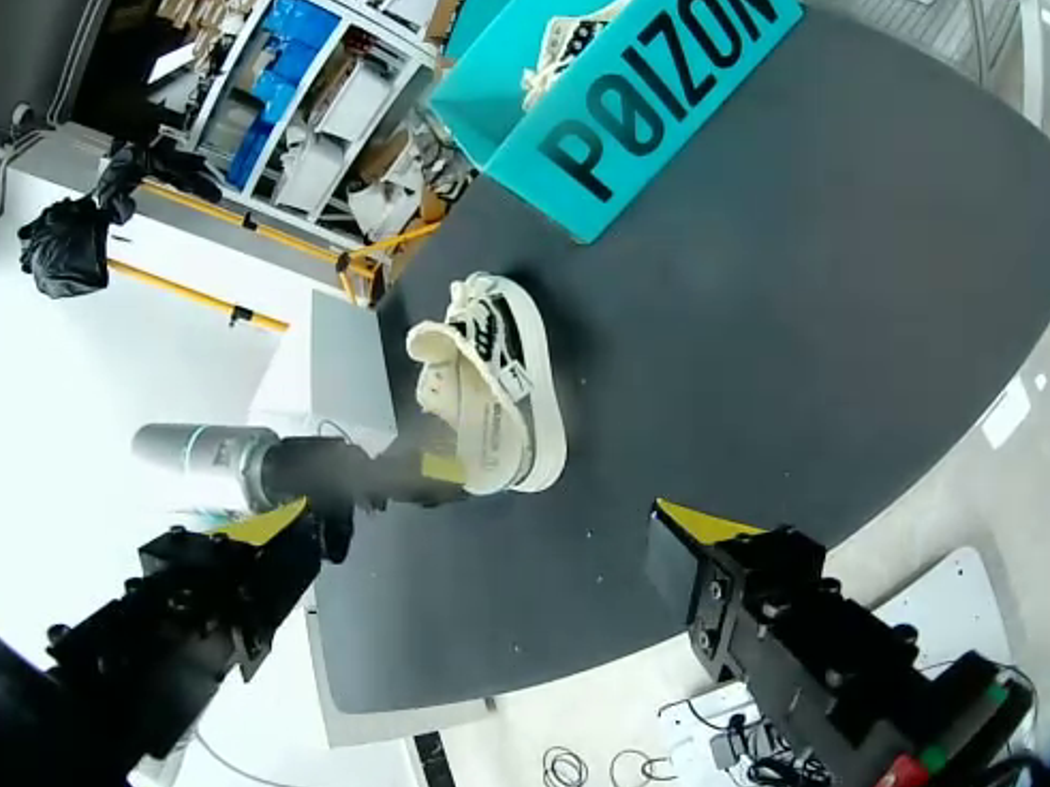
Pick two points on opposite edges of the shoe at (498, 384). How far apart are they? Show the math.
Real span: about 13.4 cm
Opposite edges: (418, 401), (550, 373)
Apparent span = sqrt((550 - 418)^2 + (401 - 373)^2) = 135 px
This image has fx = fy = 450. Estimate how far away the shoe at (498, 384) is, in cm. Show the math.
Distance = focal length * real span / apparent span = 450 * 13.4 / 135 = 44.7 cm
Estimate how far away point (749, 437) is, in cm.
28.7
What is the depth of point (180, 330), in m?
1.831
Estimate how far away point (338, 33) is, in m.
1.663
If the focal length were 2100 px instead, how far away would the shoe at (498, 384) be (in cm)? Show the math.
Distance = focal length * real span / apparent span = 2100 * 13.4 / 135 = 208.4 cm
